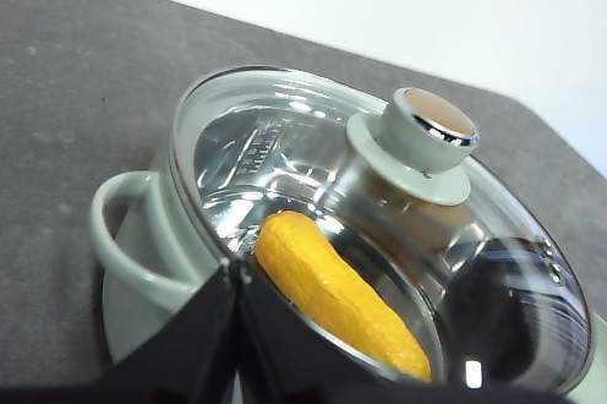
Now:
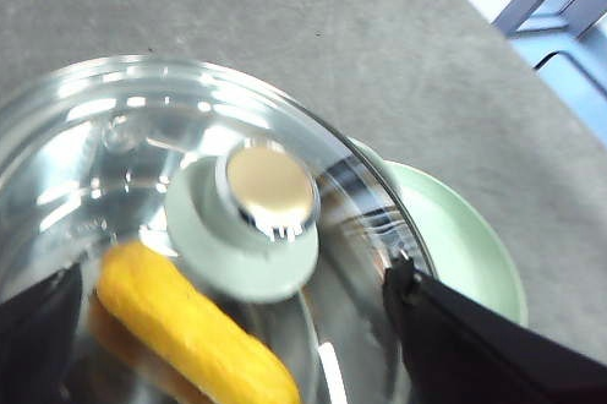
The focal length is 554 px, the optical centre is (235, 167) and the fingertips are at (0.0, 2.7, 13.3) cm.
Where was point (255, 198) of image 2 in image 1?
[427, 116]
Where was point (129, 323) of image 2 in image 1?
[279, 268]
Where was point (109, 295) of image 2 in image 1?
[270, 241]
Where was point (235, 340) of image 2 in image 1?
[373, 300]
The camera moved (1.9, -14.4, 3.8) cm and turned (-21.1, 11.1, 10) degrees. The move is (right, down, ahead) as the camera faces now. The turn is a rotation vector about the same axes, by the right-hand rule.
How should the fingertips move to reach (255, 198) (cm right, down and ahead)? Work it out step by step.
Same point in image 1: (427, 116)
Lens distortion: small
With the camera's turn undone = (427, 116) rotated by (21.1, -11.1, -10) degrees = (297, -126)
Parallax in y = -126 - 198 = -324 px
Pixels from centre = -126 - 167 = -293 px
Depth = (focal length * move down - pixels from centre * move ahead) / parallax = (554 * (-14.4) - (-293) * 3.8) / (-324) = (-7977.6 - (-1113.4)) / (-324) = -6864.2 / (-324) = 21.2 cm
Right of the camera = (x - centre x) * depth / focal length = (255 - 235) * 21.2 / 554 = 0.8 cm
Down from the camera = (y - centre y) * depth / focal length = (198 - 167) * 21.2 / 554 = 1.2 cm
From the fingertips = (right, down, depth) - fingertips = (0.8, 1.2, 21.2) - (0.0, 2.7, 13.3) = (0.8, -1.5, 7.9) cm
Between the fingers? no
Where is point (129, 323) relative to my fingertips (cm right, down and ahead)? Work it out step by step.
Same point in image 1: (279, 268)
Lens distortion: small
With the camera's turn undone = (279, 268) rotated by (21.1, -11.1, -10) degrees = (169, 62)
Parallax in y = 62 - 323 = -261 px
Pixels from centre = 62 - 167 = -105 px
Depth = (focal length * move down - pixels from centre * move ahead) / parallax = (554 * (-14.4) - (-105) * 3.8) / (-261) = (-7977.6 - (-399)) / (-261) = -7578.6 / (-261) = 29.0 cm
Right of the camera = (x - centre x) * depth / focal length = (129 - 235) * 29.0 / 554 = -5.5 cm
Down from the camera = (y - centre y) * depth / focal length = (323 - 167) * 29.0 / 554 = 8.2 cm
From the fingertips = (right, down, depth) - fingertips = (-5.5, 8.2, 29.0) - (0.0, 2.7, 13.3) = (-5.5, 5.5, 15.7) cm
Between the fingers? no
